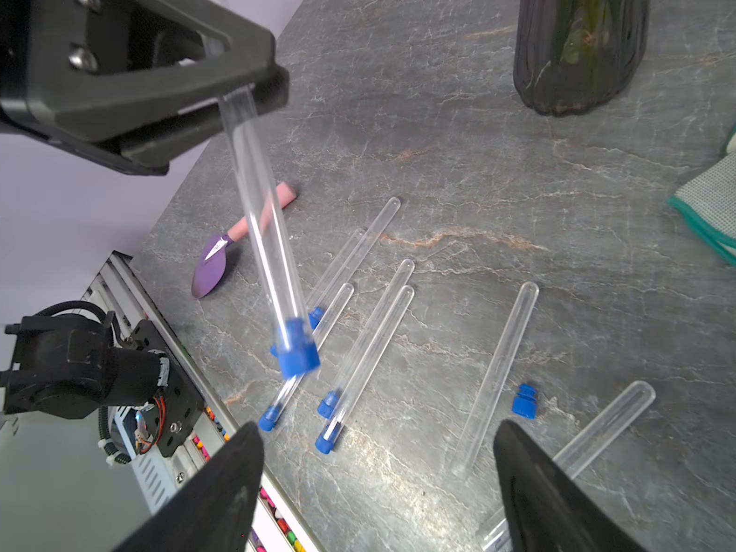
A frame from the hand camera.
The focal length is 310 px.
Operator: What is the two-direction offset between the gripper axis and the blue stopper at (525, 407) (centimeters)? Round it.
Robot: Right by 11 centimeters, then down by 10 centimeters
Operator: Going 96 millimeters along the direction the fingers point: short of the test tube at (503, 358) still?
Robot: Yes
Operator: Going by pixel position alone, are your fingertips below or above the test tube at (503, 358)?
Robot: Below
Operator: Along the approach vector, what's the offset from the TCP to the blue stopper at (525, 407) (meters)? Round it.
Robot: ~0.10 meters
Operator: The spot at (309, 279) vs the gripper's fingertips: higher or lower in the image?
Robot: Higher
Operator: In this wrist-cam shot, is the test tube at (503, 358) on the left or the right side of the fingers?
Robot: Right
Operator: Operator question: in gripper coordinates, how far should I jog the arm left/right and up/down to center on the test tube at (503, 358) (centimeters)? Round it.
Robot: Right by 10 centimeters, then down by 9 centimeters
